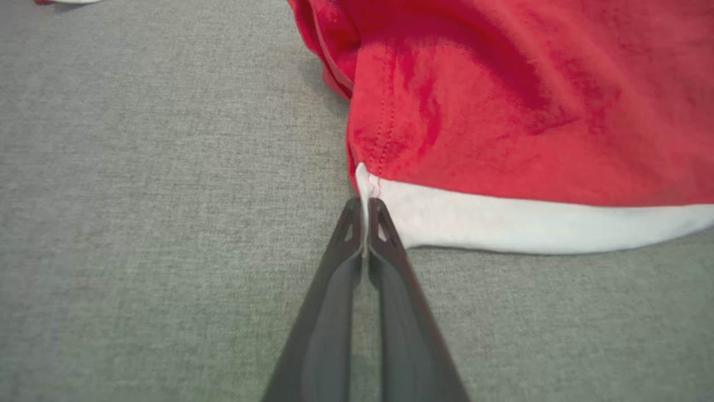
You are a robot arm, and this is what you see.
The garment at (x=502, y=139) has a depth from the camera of 0.12 m.
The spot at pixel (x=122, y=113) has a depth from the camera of 0.12 m.
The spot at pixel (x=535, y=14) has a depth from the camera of 0.12 m.
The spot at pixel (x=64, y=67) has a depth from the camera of 0.13 m.
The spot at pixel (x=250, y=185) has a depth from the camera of 0.11 m.
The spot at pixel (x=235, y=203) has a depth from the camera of 0.10 m.
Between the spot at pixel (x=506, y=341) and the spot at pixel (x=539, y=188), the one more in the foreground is the spot at pixel (x=506, y=341).
